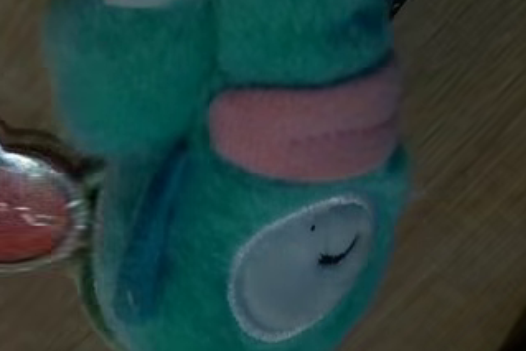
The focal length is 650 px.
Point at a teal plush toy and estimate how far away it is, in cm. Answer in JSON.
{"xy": [233, 106], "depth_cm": 8.2}
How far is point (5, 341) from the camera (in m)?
0.156
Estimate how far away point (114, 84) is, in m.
0.089
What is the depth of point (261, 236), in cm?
8.8
